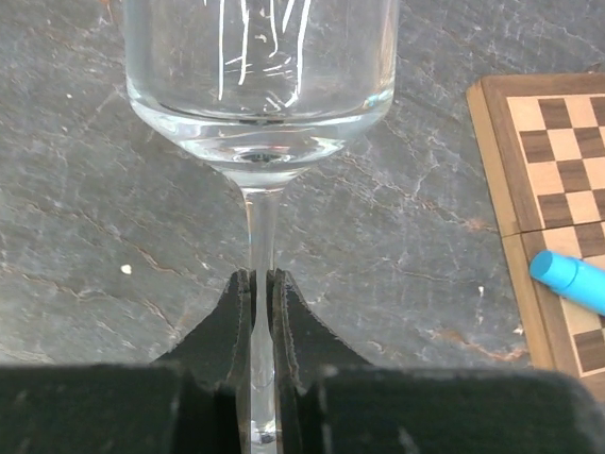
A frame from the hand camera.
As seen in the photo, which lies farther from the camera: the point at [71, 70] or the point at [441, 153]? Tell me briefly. The point at [441, 153], by depth.
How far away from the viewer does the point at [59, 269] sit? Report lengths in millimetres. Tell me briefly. Depth: 300 millimetres.
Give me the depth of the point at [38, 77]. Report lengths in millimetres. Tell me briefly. Estimated at 322 millimetres.
